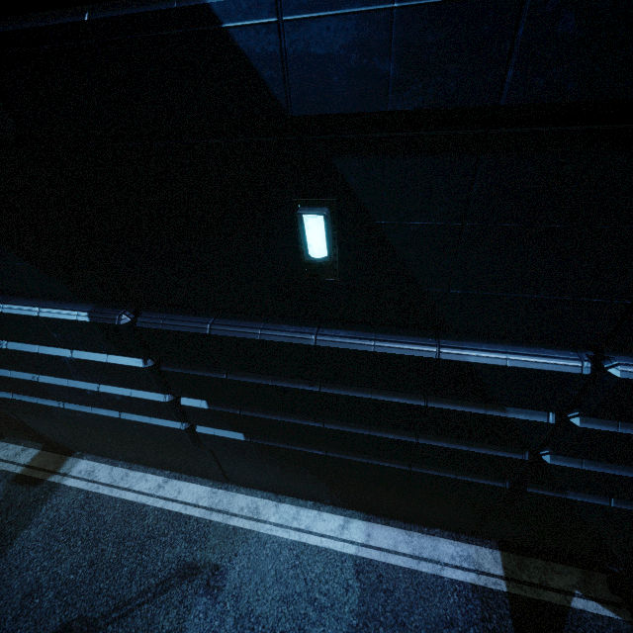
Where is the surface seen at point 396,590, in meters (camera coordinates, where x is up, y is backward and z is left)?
(-5.71, -6.59, -1.66)

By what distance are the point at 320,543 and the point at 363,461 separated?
321 cm

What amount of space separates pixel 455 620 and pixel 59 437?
10.7 metres

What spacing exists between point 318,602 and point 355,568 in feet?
3.22

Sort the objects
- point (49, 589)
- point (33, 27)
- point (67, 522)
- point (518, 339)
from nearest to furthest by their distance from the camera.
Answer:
point (33, 27) → point (518, 339) → point (49, 589) → point (67, 522)

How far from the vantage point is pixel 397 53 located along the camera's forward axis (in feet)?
6.95

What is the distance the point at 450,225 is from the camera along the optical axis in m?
2.96

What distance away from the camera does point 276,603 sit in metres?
6.56

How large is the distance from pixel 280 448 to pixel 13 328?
5.10 meters

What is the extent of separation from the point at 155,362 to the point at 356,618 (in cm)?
639

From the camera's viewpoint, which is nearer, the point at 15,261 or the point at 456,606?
the point at 15,261

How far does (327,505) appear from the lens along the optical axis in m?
7.93

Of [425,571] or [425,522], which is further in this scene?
[425,522]

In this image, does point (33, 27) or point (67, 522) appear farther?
point (67, 522)

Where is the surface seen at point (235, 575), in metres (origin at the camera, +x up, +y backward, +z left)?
(-5.70, -6.98, 1.78)

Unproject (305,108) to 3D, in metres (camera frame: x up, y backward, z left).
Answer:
(1.60, -2.43, 0.09)

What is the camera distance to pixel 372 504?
24.0 feet

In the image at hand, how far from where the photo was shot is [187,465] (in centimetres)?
826

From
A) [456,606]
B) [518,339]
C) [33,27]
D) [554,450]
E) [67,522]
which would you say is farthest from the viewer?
[67,522]

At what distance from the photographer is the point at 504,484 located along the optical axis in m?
5.20

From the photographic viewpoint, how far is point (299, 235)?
10.5 ft

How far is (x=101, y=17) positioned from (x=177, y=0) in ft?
2.08

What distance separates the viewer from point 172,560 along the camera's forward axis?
7.27 metres
